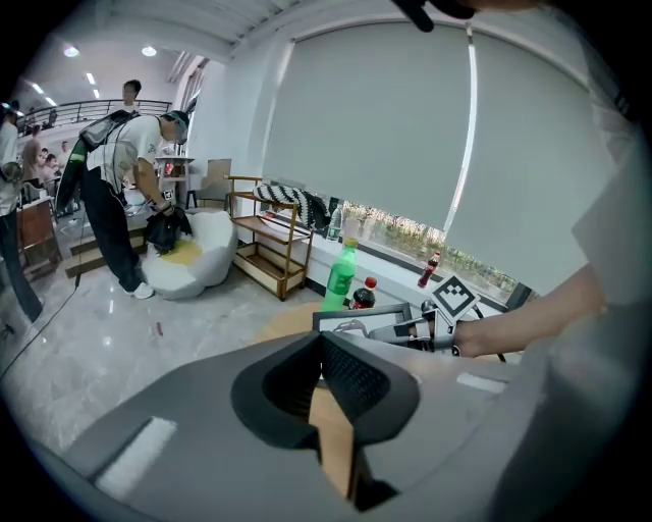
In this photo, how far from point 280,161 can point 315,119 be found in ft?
1.70

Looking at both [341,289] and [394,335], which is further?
[341,289]

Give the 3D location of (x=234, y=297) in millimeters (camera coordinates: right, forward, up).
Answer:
(-650, 1020, -282)

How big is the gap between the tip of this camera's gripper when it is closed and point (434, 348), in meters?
0.19

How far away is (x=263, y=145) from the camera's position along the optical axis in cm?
138.0

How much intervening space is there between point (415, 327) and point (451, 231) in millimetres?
973

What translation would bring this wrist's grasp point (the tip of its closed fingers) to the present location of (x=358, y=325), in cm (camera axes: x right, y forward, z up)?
(5.9, 17.3, -7.8)

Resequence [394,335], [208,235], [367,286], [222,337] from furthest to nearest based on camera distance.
1. [208,235]
2. [222,337]
3. [367,286]
4. [394,335]

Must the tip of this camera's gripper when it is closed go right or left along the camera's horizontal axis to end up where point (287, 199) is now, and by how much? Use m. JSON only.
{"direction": "left", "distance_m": 0.207}

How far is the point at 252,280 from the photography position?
4.021 ft

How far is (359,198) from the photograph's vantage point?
1093mm

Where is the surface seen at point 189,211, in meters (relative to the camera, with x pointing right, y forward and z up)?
(-1.364, 1.244, 0.483)

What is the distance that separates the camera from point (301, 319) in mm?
421

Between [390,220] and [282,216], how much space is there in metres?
1.09

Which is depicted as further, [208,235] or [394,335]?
[208,235]

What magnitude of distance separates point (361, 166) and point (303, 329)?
44.15 inches

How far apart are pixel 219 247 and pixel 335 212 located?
2.792 ft

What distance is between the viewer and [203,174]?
1.89m

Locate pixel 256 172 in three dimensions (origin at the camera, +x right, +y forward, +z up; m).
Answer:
(-0.736, 1.477, 0.941)

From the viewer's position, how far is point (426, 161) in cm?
79.1

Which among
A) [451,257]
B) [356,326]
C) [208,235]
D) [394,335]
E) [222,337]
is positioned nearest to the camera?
[394,335]

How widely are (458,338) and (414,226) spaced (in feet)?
3.68

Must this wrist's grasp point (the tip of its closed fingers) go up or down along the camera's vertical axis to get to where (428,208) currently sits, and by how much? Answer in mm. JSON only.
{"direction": "up", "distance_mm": 385}

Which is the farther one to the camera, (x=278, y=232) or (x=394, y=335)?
(x=278, y=232)

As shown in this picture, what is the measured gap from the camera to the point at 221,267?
39.04 inches

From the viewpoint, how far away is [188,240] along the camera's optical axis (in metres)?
1.19

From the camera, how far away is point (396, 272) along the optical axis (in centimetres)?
102.8
